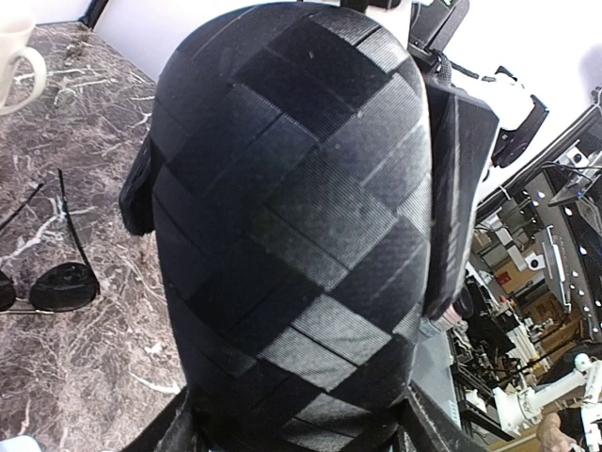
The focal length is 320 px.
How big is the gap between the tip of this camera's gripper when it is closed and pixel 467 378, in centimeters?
84.6

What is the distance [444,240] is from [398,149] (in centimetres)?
3.1

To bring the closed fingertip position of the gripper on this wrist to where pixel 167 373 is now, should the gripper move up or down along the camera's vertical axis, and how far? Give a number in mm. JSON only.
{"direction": "down", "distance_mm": 84}

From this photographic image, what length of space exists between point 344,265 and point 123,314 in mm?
284

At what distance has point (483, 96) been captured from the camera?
26.9 centimetres

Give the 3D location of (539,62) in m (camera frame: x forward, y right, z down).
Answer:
(0.479, 0.518, -0.345)

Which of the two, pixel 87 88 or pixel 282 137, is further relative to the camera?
pixel 87 88

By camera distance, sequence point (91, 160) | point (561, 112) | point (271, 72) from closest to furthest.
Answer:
point (271, 72) → point (91, 160) → point (561, 112)

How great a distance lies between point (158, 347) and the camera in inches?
10.98

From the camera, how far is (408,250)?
2.44 inches

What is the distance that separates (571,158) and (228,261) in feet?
2.771

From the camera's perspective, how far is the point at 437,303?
0.073m

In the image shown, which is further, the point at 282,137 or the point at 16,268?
the point at 16,268

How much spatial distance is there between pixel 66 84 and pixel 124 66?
0.175 meters

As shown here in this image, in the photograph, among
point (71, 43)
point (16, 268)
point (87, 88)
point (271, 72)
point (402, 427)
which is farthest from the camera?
point (71, 43)

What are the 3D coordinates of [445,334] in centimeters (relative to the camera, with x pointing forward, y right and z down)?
(81.6, 43.4, 30.6)

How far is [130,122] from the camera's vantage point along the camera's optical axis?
17.62 inches

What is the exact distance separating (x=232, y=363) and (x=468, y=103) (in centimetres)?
11.0

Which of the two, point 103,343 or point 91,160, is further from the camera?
point 91,160

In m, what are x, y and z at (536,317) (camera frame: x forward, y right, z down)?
(4.275, 4.158, 1.544)

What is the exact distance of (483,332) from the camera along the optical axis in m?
2.837

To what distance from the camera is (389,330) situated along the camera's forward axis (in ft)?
0.212

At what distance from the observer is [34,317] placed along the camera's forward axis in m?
0.204

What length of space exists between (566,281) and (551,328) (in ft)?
17.905

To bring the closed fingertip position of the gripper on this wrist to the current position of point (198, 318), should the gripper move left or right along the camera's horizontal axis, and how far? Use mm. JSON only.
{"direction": "left", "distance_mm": 22}

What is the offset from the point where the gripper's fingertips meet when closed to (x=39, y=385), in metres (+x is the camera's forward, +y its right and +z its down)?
(0.084, -0.199, 0.069)

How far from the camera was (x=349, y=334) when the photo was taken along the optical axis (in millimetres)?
63
